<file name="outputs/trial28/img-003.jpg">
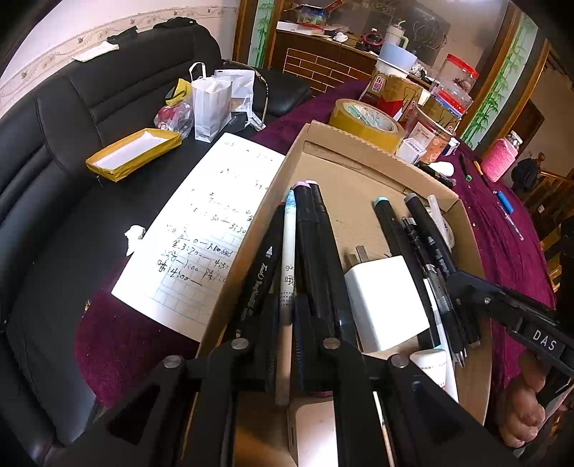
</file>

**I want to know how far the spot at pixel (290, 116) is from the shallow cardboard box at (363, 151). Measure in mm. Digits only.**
142

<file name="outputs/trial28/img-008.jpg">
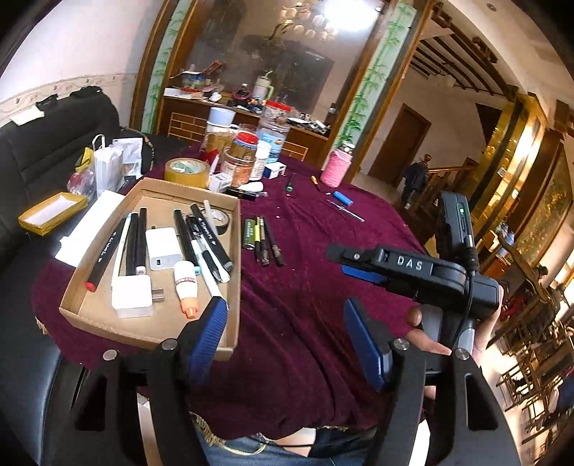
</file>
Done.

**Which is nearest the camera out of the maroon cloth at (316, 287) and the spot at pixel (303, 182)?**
maroon cloth at (316, 287)

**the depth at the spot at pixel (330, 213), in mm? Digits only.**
628

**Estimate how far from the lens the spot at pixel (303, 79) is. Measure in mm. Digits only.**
1235

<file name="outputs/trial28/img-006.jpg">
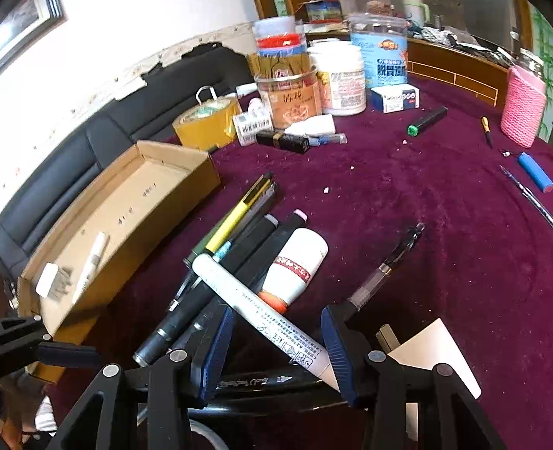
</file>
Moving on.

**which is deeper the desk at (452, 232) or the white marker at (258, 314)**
desk

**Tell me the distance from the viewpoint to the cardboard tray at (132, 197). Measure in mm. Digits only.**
276

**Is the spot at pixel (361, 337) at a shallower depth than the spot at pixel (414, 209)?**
yep

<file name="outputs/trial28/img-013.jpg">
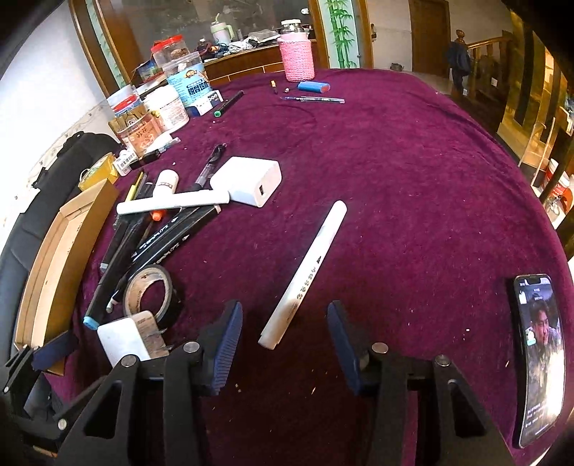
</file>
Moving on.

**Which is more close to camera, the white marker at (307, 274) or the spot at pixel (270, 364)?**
spot at pixel (270, 364)

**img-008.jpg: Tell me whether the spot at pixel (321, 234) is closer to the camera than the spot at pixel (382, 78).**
yep

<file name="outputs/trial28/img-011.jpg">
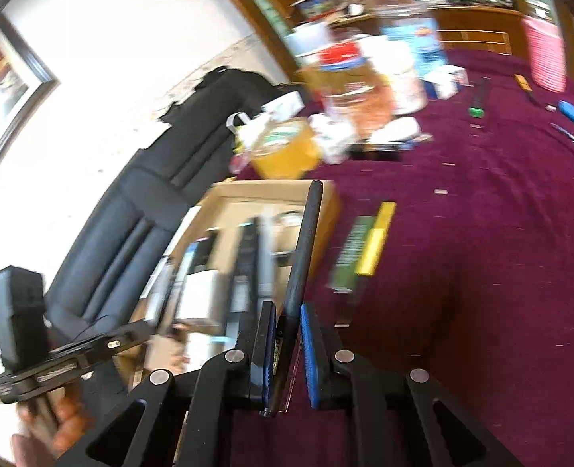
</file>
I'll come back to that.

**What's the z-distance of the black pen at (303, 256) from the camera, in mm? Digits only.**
134

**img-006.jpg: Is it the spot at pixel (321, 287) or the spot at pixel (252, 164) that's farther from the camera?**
spot at pixel (252, 164)

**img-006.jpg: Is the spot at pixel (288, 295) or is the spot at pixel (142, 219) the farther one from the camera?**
spot at pixel (142, 219)

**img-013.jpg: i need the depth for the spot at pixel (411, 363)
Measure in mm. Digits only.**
68

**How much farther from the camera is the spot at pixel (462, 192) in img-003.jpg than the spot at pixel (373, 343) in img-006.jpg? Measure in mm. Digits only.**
185

